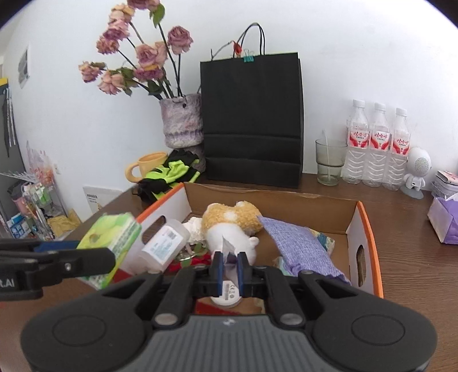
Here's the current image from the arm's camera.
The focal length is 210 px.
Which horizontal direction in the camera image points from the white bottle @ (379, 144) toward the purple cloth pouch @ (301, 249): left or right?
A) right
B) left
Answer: B
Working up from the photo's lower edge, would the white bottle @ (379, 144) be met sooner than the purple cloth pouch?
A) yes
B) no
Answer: B
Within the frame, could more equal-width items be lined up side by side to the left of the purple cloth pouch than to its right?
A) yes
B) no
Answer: A
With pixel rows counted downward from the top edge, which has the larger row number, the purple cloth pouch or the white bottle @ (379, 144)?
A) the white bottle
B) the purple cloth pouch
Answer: B
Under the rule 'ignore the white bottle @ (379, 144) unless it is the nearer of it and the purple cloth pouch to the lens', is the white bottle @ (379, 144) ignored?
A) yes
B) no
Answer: A
